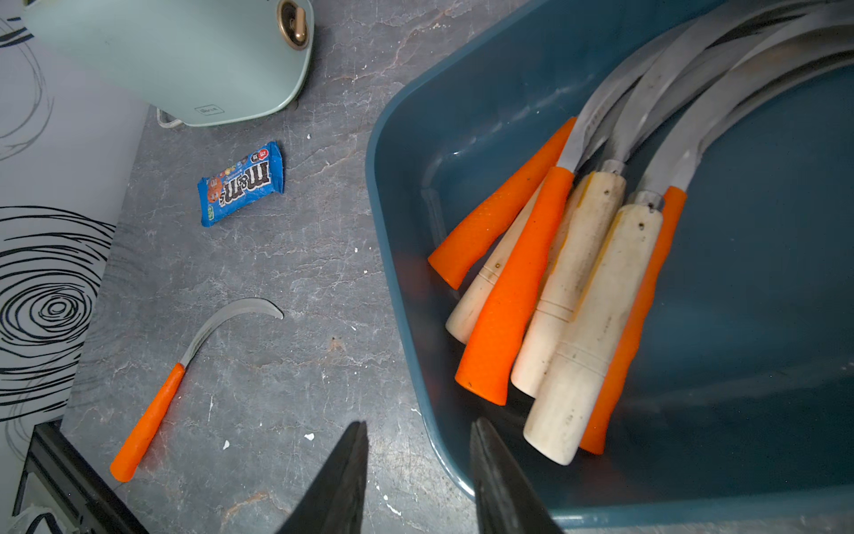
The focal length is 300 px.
The axial distance from the jaws to the tray at x=763, y=323 is 2.9 in.
The off-center distance of the tray at x=763, y=323 from the gripper centerline is 7.5 in right.
